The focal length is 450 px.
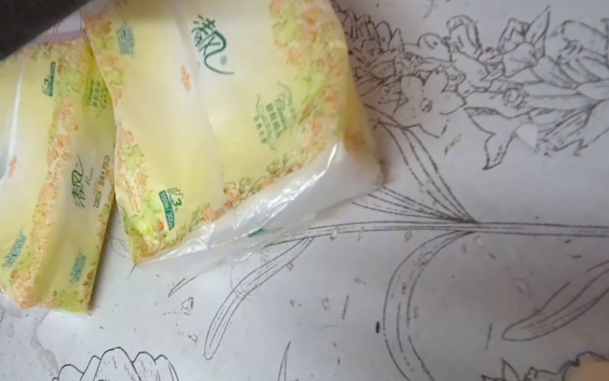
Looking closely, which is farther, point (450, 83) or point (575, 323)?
point (450, 83)

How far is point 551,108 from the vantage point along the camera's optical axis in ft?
0.517

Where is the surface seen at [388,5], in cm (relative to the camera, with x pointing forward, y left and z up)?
(18.9, -2.8, 6.3)

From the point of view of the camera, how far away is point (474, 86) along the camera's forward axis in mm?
169

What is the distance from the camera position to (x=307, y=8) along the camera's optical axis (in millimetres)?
161

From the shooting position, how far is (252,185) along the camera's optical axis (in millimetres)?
156

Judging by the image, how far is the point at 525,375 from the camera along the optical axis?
0.469 feet

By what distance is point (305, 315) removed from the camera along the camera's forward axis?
17.4 centimetres

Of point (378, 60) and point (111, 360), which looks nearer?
point (378, 60)

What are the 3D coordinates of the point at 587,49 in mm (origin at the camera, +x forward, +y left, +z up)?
(158, -78, 36)

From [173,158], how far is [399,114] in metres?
0.085

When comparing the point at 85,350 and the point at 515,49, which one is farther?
the point at 85,350

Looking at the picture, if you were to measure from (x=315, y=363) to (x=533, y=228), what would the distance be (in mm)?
79

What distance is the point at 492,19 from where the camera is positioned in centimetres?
17.1

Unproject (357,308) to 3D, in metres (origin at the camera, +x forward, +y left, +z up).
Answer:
(0.167, -0.017, -0.039)

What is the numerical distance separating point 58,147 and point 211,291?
96mm

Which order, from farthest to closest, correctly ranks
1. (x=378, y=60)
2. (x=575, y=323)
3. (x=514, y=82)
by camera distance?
(x=378, y=60)
(x=514, y=82)
(x=575, y=323)

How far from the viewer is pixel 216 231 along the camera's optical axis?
15.8cm

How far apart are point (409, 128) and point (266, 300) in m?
0.079

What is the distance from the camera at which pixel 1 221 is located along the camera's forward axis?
206mm

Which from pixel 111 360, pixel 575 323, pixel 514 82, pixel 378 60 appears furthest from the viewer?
pixel 111 360

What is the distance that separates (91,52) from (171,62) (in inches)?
2.09

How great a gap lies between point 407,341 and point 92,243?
0.152 m
